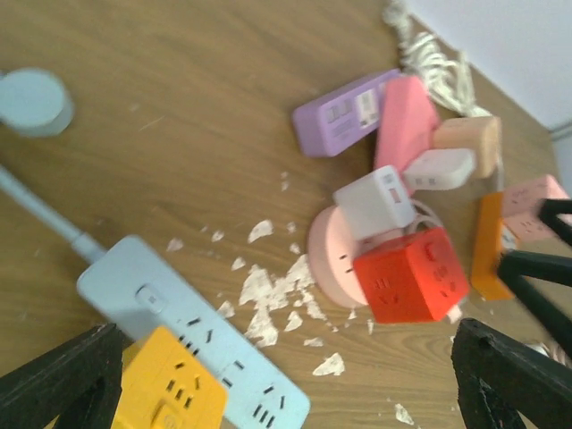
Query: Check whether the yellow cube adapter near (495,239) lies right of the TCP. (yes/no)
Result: Yes
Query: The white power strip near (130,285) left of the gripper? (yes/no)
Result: Yes
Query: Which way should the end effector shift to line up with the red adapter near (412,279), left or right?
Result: right
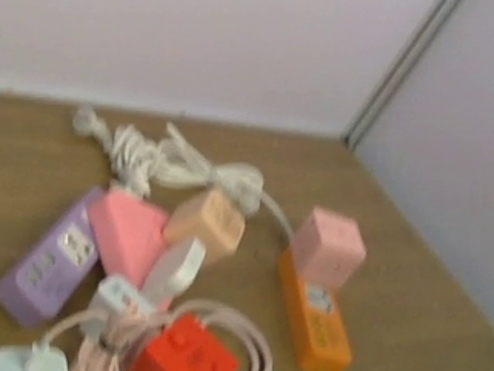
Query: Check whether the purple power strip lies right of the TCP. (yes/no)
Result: No
